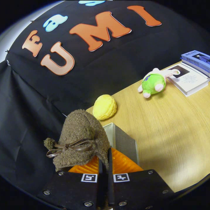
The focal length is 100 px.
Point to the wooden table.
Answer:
[187,131]

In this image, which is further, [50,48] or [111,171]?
[50,48]

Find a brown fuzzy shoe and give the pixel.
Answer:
(79, 140)

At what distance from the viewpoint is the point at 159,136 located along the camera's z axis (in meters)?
0.301

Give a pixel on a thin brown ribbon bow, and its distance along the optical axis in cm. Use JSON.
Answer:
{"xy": [70, 147], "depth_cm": 10.7}

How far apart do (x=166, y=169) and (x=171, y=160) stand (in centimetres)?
3.7

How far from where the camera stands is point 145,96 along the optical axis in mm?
447

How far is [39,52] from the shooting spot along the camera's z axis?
56.1 cm

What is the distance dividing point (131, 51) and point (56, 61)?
1.918 feet

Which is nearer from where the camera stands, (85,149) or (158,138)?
(85,149)

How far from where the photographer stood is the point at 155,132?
0.324 m

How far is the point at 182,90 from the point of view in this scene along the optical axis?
1.073ft

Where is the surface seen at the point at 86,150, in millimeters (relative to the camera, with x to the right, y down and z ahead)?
(-24, 65, 106)

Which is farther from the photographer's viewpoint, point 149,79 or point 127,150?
point 149,79

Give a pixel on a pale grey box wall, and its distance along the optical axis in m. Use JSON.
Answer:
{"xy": [122, 143], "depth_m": 0.248}

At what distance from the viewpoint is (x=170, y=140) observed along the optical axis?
255mm

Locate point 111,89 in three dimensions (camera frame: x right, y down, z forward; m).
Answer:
(0.052, -0.153, 0.789)

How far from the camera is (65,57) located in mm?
614

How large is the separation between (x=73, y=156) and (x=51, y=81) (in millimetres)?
871

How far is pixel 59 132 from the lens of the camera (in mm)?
792

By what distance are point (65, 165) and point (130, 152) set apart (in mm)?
243

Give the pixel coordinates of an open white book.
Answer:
(187, 78)
